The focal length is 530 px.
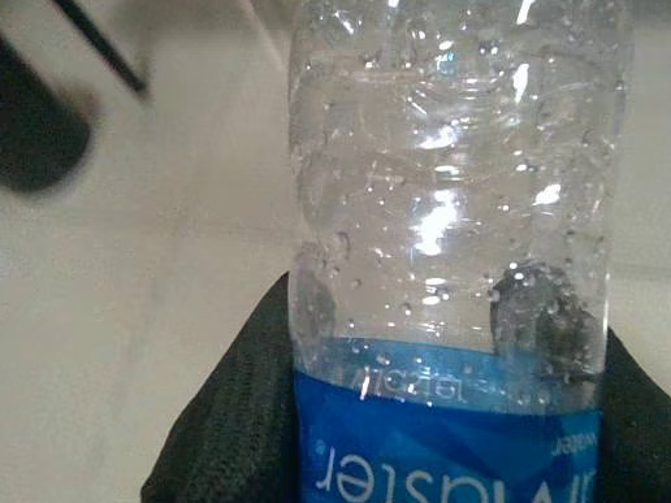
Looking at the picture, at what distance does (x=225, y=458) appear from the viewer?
0.06 meters

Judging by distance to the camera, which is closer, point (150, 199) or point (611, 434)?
point (611, 434)

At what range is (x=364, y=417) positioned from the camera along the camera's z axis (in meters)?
0.06

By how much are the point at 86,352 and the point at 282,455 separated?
33.95 inches

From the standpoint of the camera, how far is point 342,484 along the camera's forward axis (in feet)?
0.20

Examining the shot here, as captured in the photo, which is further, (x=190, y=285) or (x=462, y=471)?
(x=190, y=285)

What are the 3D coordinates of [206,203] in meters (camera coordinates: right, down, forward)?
(-0.211, -0.078, 0.877)

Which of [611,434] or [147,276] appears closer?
[611,434]

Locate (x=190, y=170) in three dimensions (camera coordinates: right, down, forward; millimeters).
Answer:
(-247, -137, 916)

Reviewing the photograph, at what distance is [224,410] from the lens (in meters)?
0.07

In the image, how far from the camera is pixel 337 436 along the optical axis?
0.201ft

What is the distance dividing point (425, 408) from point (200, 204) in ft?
2.81

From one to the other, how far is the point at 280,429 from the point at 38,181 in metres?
1.03

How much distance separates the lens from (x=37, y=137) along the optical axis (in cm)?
88.8

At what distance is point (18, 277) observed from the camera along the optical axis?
0.92 m

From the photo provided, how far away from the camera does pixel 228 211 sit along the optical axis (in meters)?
0.86

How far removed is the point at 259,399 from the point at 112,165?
100.8 cm

